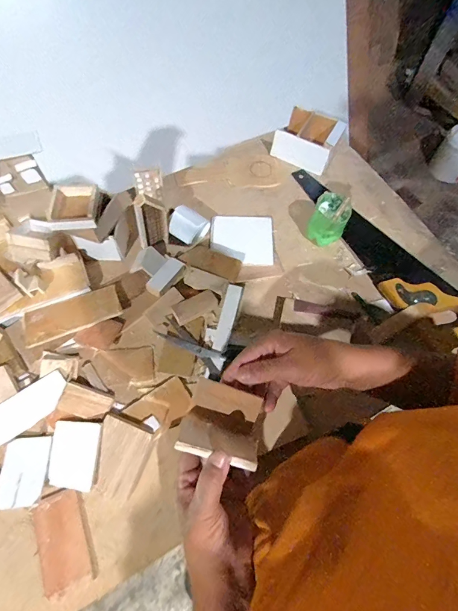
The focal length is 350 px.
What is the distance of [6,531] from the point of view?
1.311 ft

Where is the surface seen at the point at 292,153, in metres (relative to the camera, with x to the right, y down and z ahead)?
(0.120, -0.287, 0.657)

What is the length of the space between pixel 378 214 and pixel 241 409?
0.456 metres

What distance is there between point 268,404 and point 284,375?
0.190 ft

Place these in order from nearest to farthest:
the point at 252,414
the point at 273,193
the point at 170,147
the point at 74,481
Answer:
the point at 252,414 → the point at 74,481 → the point at 273,193 → the point at 170,147

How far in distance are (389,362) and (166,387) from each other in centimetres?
28.4

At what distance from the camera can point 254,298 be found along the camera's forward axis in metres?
0.541

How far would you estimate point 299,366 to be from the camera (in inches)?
13.22

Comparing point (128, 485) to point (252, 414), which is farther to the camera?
point (128, 485)

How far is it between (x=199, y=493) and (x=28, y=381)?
0.293 metres

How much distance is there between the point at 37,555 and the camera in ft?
1.286

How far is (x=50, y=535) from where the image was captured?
0.401 metres

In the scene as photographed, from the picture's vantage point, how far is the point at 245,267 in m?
0.560

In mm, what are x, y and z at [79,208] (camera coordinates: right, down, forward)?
(-210, -136, 490)

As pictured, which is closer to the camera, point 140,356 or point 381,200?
point 140,356

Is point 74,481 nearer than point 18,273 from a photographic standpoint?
Yes

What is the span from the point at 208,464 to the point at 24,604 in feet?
0.895

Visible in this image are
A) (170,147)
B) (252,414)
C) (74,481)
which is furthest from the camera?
(170,147)

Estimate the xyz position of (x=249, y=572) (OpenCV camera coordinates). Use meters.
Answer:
(0.019, 0.240, 0.312)

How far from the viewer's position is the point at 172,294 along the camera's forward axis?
516 millimetres

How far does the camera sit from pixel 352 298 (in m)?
0.543

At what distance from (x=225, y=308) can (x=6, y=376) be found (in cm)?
30.2

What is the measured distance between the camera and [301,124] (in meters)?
0.703
